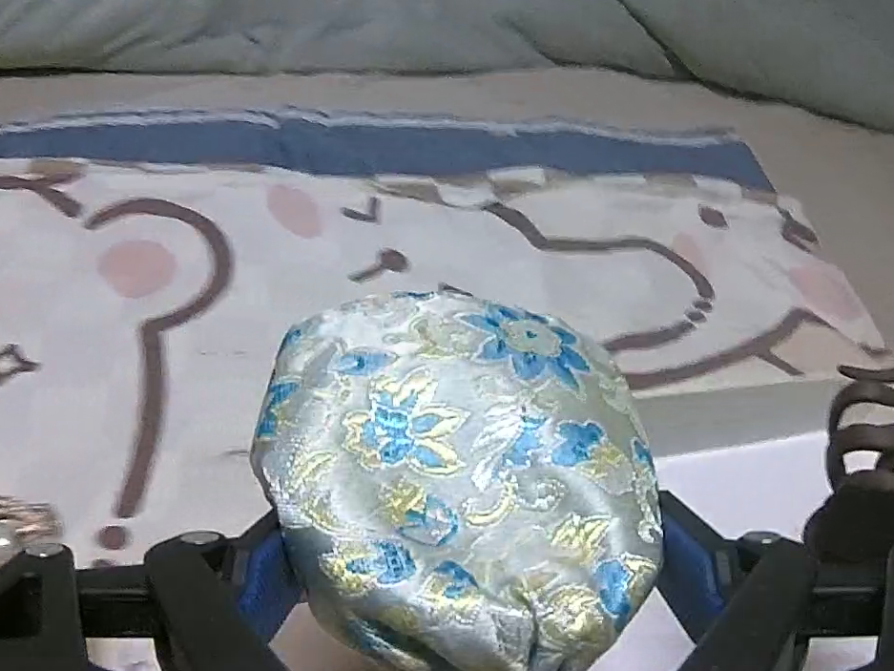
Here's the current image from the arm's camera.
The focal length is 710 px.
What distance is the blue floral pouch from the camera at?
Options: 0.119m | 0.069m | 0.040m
0.119m
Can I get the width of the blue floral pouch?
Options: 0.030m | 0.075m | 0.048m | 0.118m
0.075m
